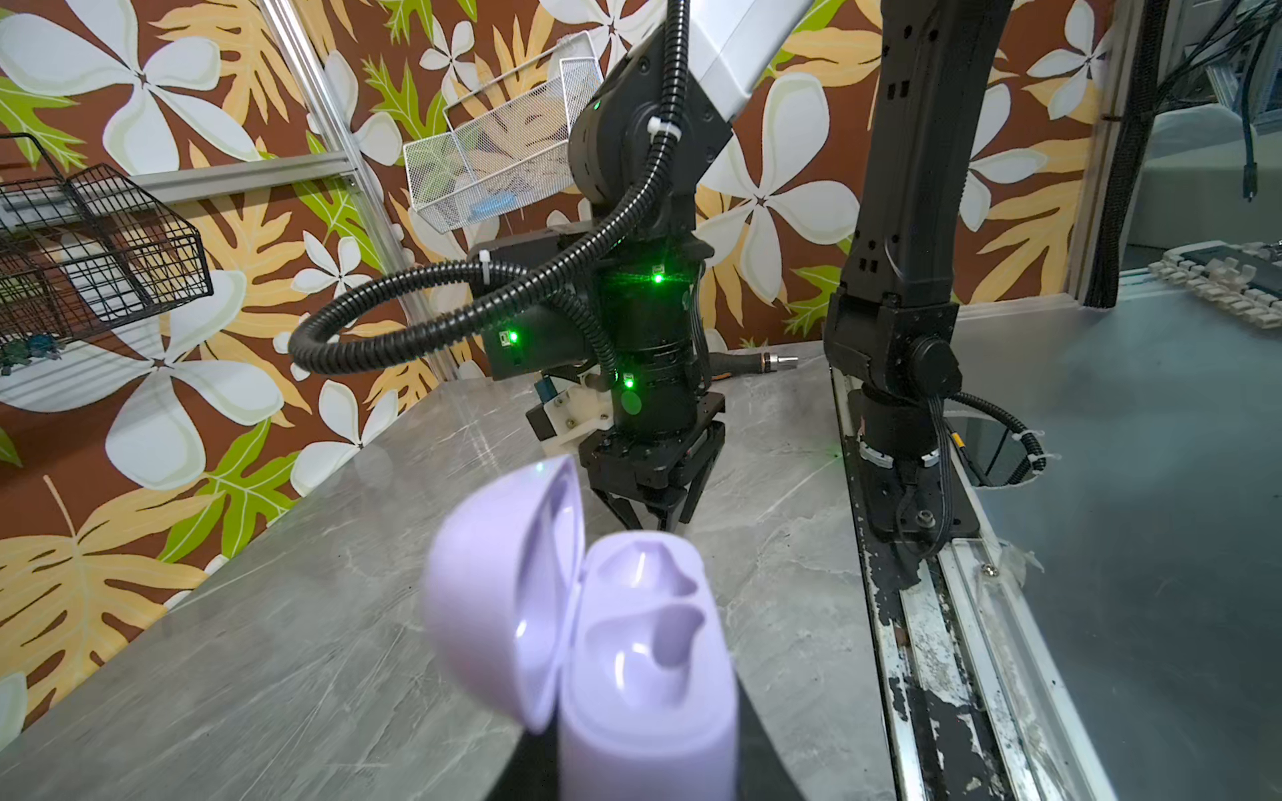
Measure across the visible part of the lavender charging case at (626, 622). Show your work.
Real span ≈ 3.5 cm
Opposite edges: (521, 721), (699, 555)
Span in pixels = sqrt((699 - 521)^2 + (721 - 555)^2) = 243 px
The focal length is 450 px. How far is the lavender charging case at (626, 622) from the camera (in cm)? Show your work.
Distance = focal length * real span / span in pixels = 450 * 3.5 / 243 = 6.5 cm
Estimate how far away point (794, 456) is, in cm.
45.4
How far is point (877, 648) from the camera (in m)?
0.289
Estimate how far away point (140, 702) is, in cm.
39.9
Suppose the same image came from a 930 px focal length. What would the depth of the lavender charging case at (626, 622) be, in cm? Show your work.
Distance = focal length * real span / span in pixels = 930 * 3.5 / 243 = 13.4 cm
